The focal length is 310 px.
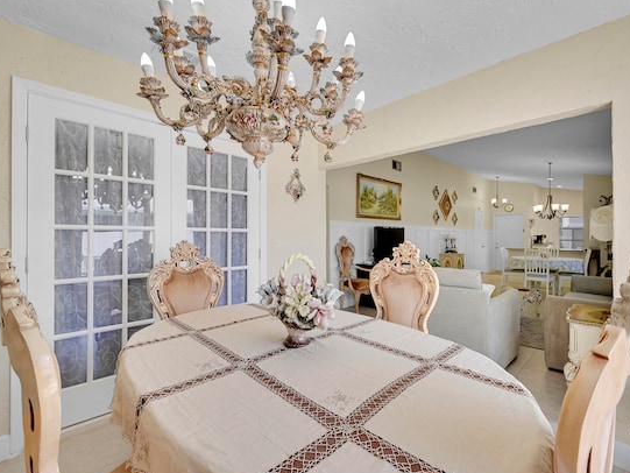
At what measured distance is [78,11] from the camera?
1792 millimetres

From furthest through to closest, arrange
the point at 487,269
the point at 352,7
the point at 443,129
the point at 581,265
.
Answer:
1. the point at 487,269
2. the point at 581,265
3. the point at 443,129
4. the point at 352,7

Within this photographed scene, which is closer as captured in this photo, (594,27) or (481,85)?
(594,27)

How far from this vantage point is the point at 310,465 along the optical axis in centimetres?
65

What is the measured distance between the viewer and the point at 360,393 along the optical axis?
928 mm

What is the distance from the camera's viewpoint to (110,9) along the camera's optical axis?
176 centimetres

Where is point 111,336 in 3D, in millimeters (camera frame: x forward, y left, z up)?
(2343, 1471, -726)

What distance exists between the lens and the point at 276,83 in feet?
3.85

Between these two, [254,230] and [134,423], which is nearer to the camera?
[134,423]

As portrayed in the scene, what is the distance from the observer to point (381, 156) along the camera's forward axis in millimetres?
2911

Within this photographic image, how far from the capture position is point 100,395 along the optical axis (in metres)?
2.25

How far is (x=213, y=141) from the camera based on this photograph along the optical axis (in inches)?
109

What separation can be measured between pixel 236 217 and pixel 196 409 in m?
2.22

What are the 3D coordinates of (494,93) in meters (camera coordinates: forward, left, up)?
(2.08, -1.28, 1.02)

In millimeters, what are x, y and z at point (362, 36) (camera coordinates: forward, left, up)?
(1870, -304, 1236)

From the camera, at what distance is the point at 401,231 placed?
209 inches

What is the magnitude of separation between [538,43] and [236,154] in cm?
245

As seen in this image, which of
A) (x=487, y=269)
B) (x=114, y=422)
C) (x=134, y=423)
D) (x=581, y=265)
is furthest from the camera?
(x=487, y=269)

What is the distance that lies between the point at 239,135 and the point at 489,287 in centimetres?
247

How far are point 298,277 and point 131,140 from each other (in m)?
1.88

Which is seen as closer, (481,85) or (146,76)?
(146,76)

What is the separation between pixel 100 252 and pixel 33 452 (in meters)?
1.84

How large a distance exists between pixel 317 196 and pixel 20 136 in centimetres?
238
